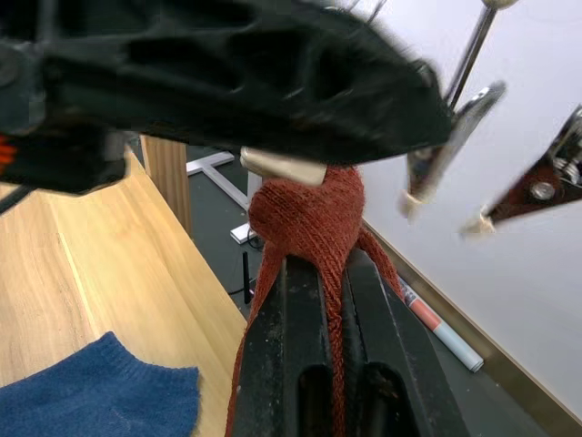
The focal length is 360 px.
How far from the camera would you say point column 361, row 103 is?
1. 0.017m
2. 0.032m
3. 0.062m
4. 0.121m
3
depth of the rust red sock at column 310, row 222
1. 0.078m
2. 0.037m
1
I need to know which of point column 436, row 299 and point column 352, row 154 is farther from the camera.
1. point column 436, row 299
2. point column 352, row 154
1
